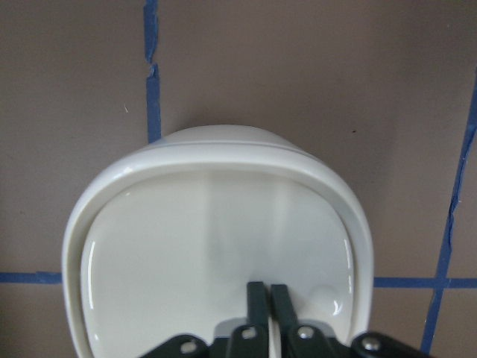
Q: in the end effector's frame, how should the end effector translate to align with the flat lid at (217,224)?
A. 2.1 centimetres to the left, then 4.0 centimetres up
B. 2.1 centimetres to the right, then 4.0 centimetres up
C. 2.1 centimetres to the right, then 4.0 centimetres down
D. 2.1 centimetres to the left, then 4.0 centimetres down
Answer: A.
